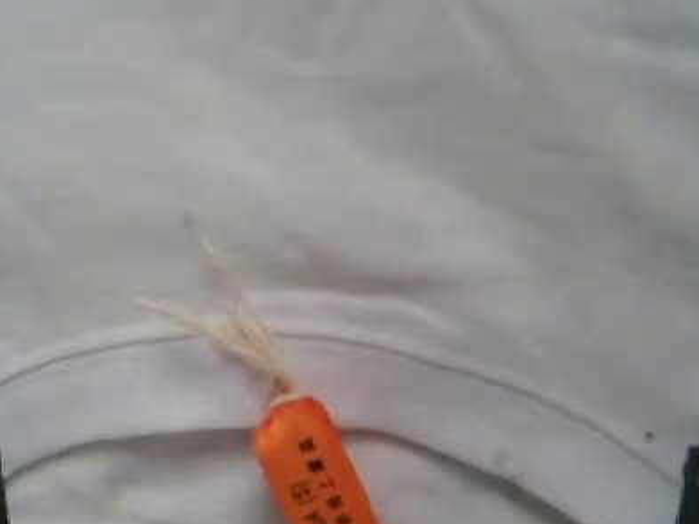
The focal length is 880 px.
How far away does the orange tag sit from the point where this was shot? Answer in a sentence. (Use "null" if it's out of view.)

From where the picture was taken, the orange tag is about 0.157 m away.

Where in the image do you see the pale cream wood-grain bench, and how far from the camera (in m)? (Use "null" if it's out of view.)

null

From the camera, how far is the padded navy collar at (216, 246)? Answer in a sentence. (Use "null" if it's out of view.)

null

